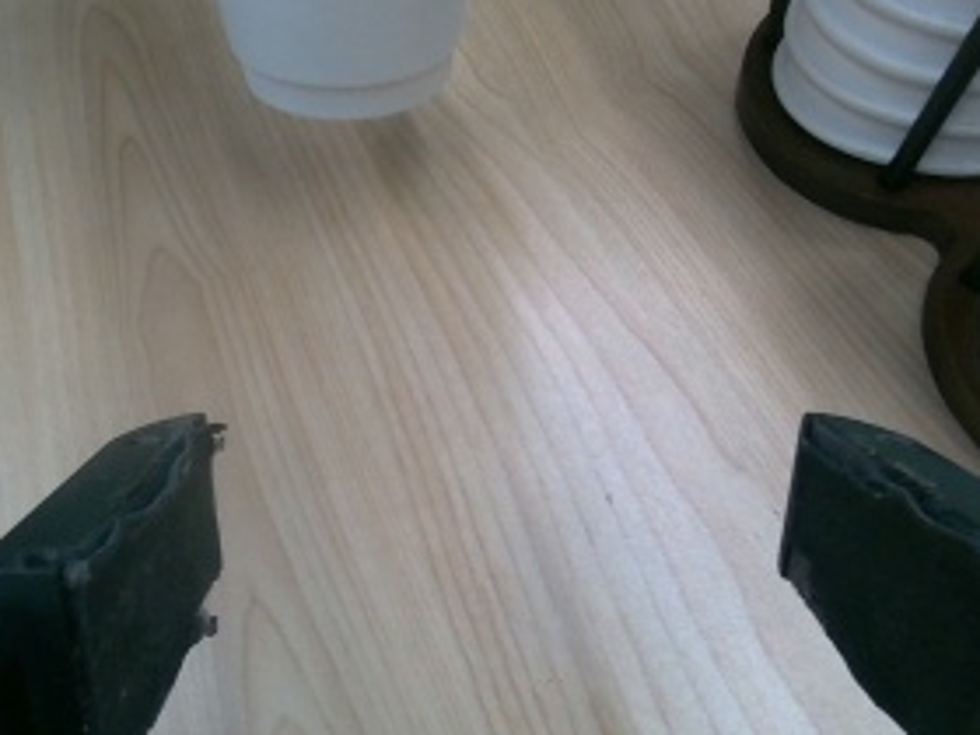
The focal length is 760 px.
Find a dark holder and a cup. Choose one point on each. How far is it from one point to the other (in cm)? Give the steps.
Dark holder: pixel (974, 215), depth ~ 20.5 cm
Cup: pixel (344, 57), depth ~ 20.3 cm
Offset across the image ~ 17.6 cm
Depth offset = 20.5 - 20.3 = 0.2 cm
Straight-line distance = sqrt(offset across the image**2 + depth offset**2) = sqrt(17.6**2 + 0.2**2) = 17.6 cm
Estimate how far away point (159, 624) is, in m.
0.077
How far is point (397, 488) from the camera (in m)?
0.203
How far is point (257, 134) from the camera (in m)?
0.273
